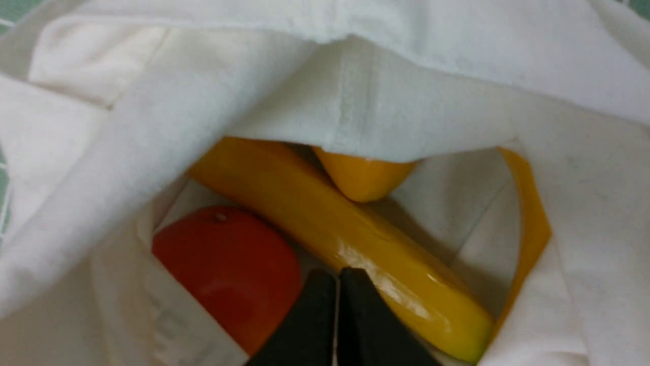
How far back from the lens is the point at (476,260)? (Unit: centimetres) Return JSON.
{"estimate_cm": 21.5}
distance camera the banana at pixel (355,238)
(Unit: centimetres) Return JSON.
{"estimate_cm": 19.3}
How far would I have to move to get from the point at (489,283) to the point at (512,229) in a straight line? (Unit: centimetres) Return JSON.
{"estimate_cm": 2.8}
